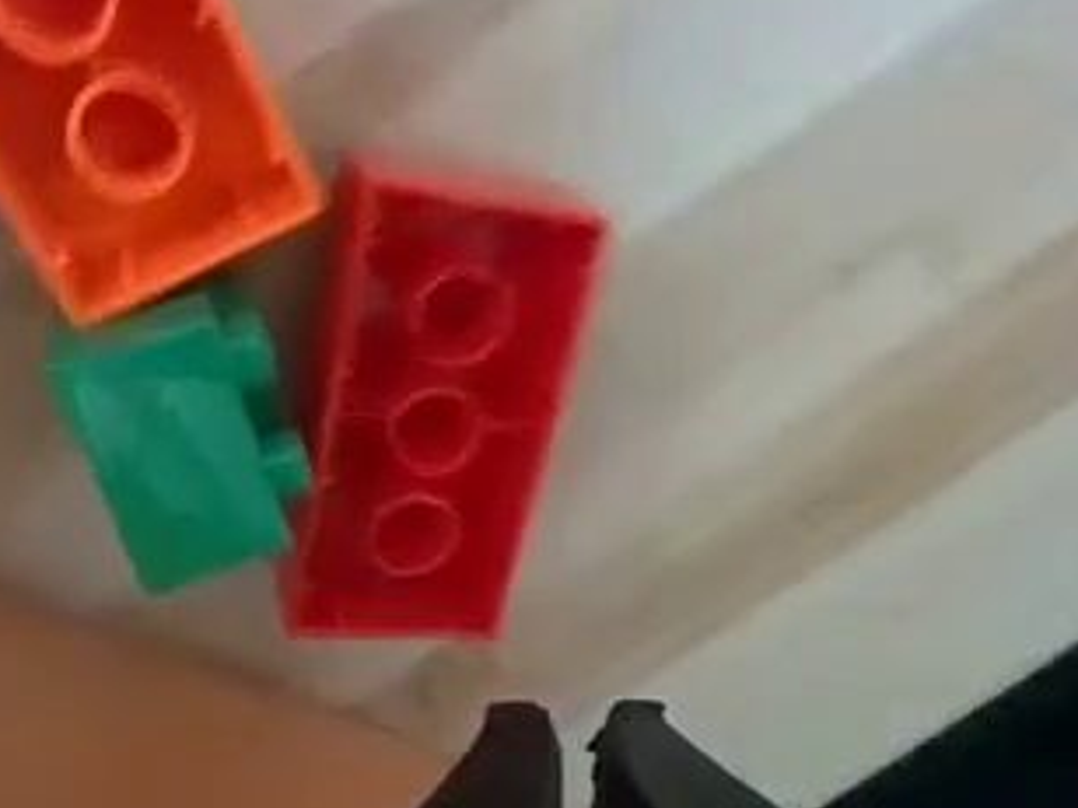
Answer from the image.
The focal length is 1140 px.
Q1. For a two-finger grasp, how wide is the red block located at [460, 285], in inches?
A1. 1.3 inches

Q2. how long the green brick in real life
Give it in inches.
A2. 1.3 inches

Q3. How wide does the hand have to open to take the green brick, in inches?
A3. 0.9 inches

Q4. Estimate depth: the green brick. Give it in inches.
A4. 5.0 inches

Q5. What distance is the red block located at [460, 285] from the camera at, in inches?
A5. 5.5 inches

